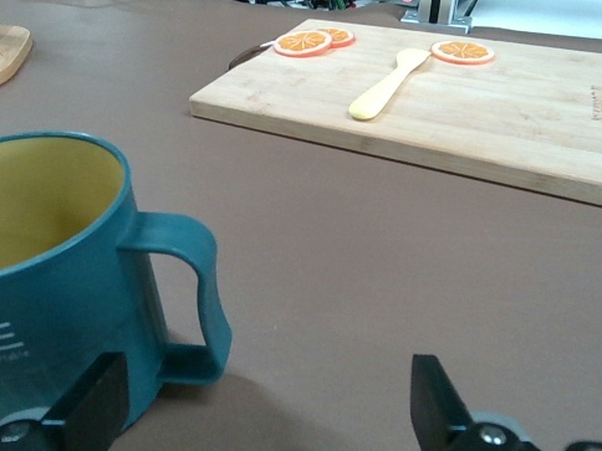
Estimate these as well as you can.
What horizontal direction in the frame should the cutting board at x=540, y=119 be shifted so that it lines up with the gripper? Format: JSON
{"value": "left"}
Is rightward gripper motion going to take it toward the teal cup? Format: JSON
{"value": false}
Quick check: if the gripper pushes 1.1 in straight ahead, do the fingertips stop short of the teal cup? Format: JSON
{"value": true}
On the screen, to get to the cutting board at x=540, y=119, which vertical direction does the teal cup need to take? Format: JSON
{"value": "up"}
Would the fingertips undershoot the cutting board at x=540, y=119 if the gripper advanced 10 in? Format: JSON
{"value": false}
